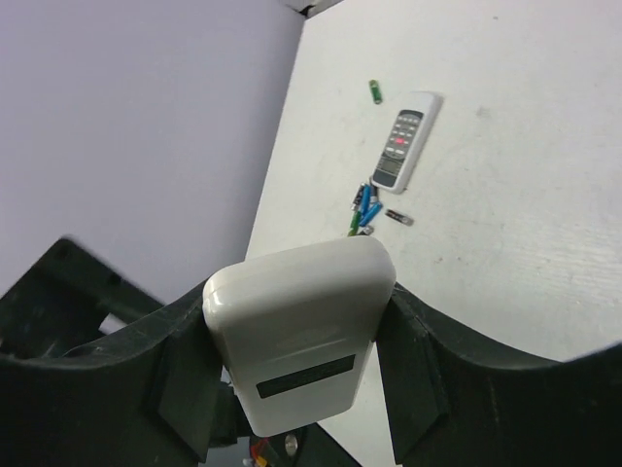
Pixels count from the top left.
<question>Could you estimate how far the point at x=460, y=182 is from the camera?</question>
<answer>around 17.1 in</answer>
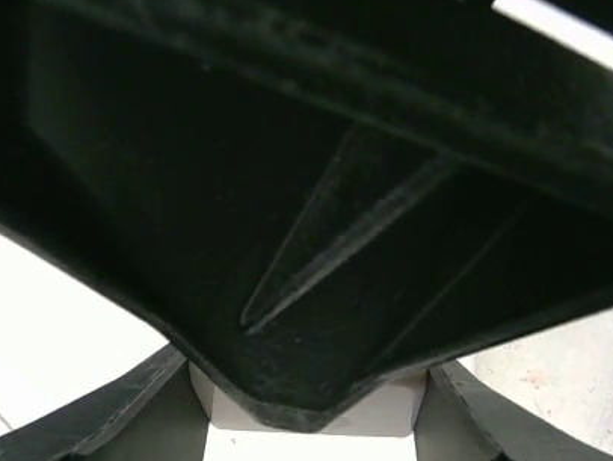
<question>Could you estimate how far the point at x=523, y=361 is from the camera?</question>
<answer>around 12.7 in</answer>
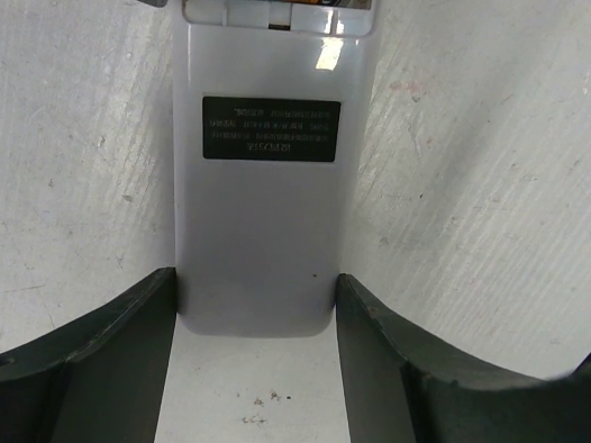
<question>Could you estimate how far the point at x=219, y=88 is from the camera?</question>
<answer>around 4.6 in</answer>
